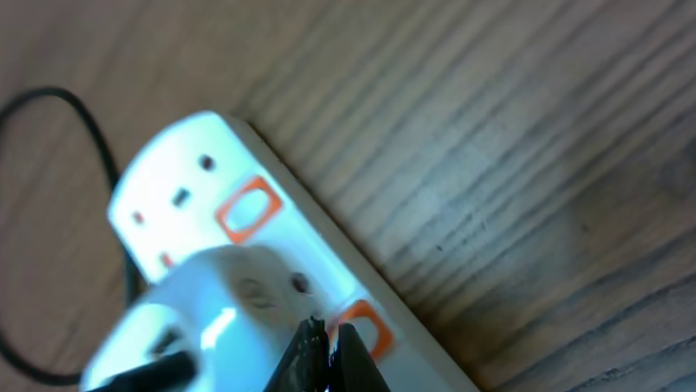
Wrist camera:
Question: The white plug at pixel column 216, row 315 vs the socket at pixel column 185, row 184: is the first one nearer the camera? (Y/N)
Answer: Y

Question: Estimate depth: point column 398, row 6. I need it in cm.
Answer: Point column 398, row 6 sits about 12.9 centimeters away.

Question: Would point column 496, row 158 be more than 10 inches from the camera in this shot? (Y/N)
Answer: N

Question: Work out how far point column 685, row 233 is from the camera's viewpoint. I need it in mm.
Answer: About 99 millimeters.

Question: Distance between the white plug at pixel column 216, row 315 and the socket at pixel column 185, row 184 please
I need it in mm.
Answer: Estimated: 64 millimeters.

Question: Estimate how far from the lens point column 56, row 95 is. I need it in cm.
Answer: Its depth is about 20.9 centimeters.

